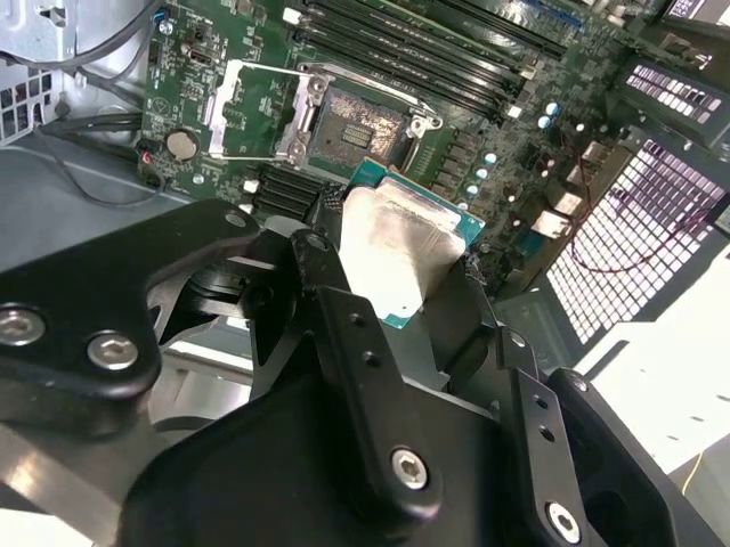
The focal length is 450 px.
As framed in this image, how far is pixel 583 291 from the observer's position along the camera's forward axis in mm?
289

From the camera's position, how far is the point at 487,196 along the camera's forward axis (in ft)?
1.110

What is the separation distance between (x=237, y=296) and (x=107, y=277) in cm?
3.8

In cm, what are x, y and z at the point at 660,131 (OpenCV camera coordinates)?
(17.5, -8.2, 26.3)

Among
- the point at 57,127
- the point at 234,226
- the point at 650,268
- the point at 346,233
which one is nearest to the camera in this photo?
the point at 234,226

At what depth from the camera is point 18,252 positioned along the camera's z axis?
0.245 metres

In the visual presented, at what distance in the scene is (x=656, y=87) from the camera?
25.2 centimetres

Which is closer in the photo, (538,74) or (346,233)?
(346,233)

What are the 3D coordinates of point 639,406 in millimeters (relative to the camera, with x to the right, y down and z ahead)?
(301, 147, 487)

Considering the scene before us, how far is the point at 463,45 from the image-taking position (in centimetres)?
27.4

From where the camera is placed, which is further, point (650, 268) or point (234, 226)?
point (650, 268)

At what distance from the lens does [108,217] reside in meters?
0.298

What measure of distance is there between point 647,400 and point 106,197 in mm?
547

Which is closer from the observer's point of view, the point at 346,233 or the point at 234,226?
the point at 234,226

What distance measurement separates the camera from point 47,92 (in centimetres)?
30.3

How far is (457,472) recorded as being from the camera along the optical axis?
74mm

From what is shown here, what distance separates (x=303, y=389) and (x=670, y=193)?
0.830ft

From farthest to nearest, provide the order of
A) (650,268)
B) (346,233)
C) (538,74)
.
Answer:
(538,74)
(650,268)
(346,233)

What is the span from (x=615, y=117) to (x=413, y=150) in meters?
0.134

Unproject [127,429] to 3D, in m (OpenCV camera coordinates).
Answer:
(-0.032, 0.021, 0.061)

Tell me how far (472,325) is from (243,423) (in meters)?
0.076

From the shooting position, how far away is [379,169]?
14.7 centimetres

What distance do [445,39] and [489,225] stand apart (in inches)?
5.53
